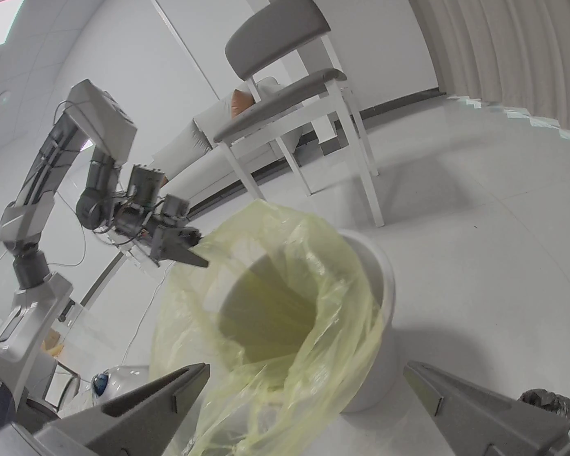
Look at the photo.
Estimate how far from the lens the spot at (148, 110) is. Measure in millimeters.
About 2078 mm.
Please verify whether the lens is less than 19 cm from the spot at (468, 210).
No.
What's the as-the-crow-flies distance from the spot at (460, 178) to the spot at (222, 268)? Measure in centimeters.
It's about 77.9 cm.
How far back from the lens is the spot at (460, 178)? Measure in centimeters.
It's roughly 57.7 cm from the lens.
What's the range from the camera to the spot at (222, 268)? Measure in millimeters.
It's roughly 287 mm from the lens.
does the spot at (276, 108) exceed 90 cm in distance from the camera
No.
